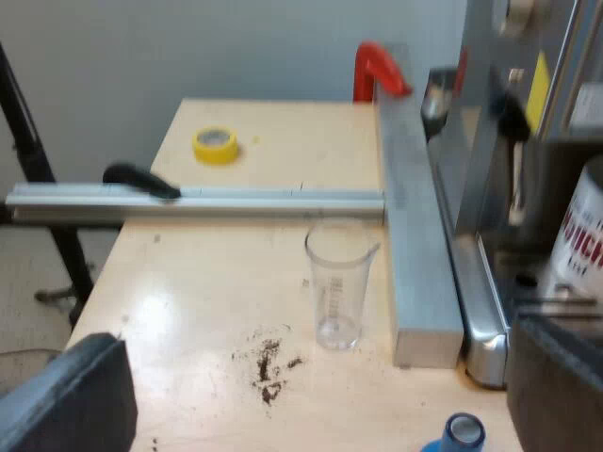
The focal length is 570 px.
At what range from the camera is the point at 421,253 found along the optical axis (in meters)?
0.514

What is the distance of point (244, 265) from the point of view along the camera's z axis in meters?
0.579

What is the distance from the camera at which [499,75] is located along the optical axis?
1.331ft

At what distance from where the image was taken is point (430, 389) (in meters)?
0.464

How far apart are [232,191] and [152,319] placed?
176mm

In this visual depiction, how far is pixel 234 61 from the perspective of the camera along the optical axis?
0.968 metres

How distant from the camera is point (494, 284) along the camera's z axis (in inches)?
18.77

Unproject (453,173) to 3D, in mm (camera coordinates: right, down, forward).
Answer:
(136, -63, 540)

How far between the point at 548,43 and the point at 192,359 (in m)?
0.358

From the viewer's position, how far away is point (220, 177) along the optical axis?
0.696 meters

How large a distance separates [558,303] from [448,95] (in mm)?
305

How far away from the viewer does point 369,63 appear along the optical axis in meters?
0.782

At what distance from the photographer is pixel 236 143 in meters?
0.727

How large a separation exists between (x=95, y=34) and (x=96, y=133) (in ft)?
0.666

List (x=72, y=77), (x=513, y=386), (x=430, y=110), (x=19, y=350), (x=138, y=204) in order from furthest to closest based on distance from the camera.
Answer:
(x=19, y=350) > (x=72, y=77) > (x=430, y=110) > (x=138, y=204) > (x=513, y=386)

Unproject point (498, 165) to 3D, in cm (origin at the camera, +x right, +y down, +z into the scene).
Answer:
(15.7, -6.2, 47.5)

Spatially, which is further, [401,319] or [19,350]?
[19,350]

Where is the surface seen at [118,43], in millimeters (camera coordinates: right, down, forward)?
(-330, -340, 997)

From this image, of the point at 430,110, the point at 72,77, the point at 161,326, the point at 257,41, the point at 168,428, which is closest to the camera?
the point at 168,428

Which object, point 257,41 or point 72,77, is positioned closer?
point 257,41

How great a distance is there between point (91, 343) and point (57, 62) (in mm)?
1080

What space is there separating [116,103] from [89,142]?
0.396ft

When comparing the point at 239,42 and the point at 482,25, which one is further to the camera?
the point at 239,42
